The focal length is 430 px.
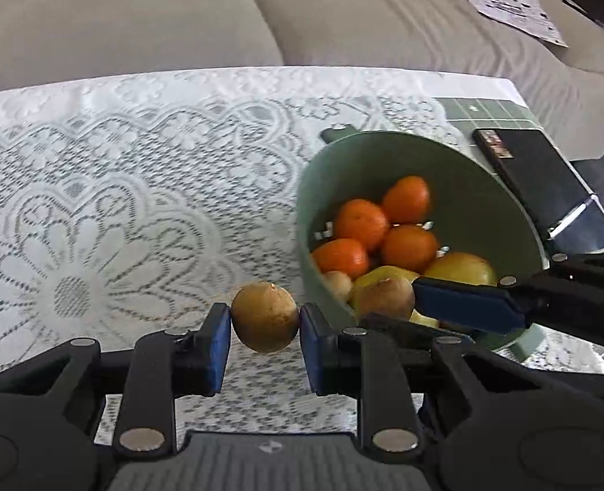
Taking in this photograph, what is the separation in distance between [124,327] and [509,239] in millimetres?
308

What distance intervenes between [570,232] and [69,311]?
1.641 ft

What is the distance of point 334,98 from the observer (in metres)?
0.496

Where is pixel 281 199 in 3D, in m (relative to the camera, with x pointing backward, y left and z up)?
(-0.385, 0.019, 0.041)

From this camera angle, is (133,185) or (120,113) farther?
(120,113)

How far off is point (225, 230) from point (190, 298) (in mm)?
69

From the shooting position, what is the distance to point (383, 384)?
83 mm

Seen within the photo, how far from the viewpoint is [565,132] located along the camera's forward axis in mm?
890

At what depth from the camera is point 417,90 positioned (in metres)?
0.550

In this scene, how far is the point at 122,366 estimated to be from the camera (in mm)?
91

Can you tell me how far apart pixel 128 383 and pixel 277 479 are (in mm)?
42

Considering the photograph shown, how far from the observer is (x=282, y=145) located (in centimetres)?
42.8

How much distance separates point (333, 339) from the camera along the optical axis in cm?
11.6

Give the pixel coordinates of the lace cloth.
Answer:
(66, 196)

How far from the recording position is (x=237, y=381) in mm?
282

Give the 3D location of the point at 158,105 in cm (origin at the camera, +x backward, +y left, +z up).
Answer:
(-42.9, 15.4, 15.0)

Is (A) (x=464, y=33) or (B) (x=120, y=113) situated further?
(A) (x=464, y=33)
